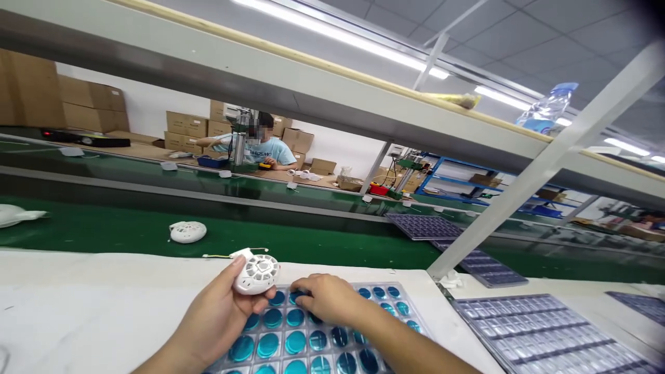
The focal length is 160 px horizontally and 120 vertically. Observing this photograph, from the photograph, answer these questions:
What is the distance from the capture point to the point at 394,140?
0.899 m

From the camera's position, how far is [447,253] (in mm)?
429

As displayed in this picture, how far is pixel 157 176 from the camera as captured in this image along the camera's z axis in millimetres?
804

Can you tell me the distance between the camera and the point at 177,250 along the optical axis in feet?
1.311

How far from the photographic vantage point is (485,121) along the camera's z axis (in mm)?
267

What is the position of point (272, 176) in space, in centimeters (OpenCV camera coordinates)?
(-37.6, -8.8, 102.8)

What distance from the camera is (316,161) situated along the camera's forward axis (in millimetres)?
2943

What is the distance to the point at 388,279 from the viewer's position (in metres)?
0.411

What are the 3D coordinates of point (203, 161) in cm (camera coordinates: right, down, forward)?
(-75.2, -19.8, 95.7)

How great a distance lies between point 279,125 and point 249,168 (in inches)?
59.65

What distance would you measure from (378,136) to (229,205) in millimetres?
1060

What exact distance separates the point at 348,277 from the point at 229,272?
11.08 inches

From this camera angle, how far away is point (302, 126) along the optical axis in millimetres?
2798

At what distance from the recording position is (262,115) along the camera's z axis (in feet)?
3.066

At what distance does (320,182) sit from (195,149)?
2.521 m

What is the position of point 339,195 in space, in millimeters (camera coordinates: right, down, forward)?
(52, 78, 1147)
